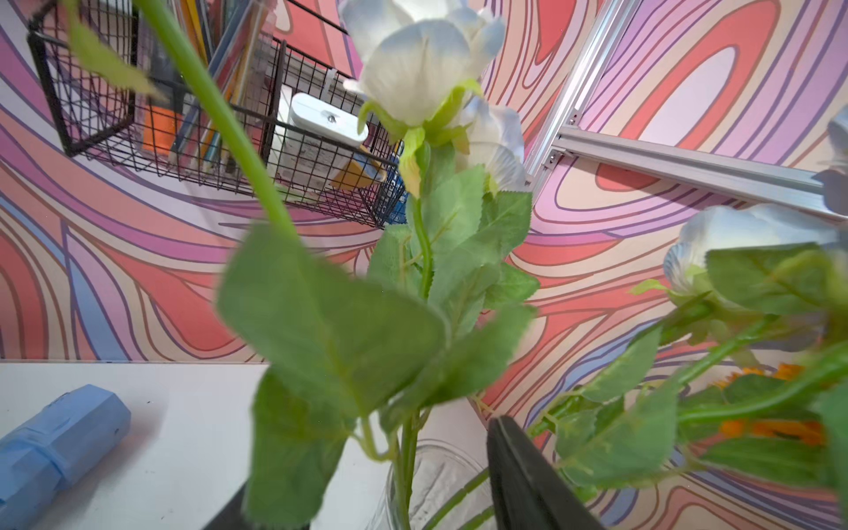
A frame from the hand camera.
sideways + vertical offset from gripper axis to the white rose seen at (428, 45)
Measure in cm. Positive means left and up.
Answer: (-0.6, 10.8)
How much does the wrist need to advance for the fingertips to be even with the white rose seen at (428, 45) (cm)?
Answer: 7.7
